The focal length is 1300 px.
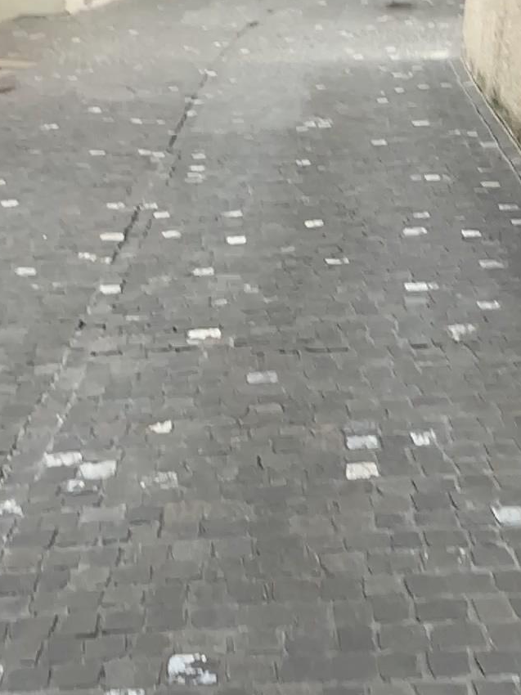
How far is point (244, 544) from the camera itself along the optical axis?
3.19 meters

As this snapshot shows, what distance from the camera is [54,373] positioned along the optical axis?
4.44m

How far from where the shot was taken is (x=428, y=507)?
336 centimetres

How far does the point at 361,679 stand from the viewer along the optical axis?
2593 mm

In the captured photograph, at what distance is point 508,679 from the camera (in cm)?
257

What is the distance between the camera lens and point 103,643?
2779 mm

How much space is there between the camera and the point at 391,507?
3.37 m

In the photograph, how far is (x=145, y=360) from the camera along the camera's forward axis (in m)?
4.52
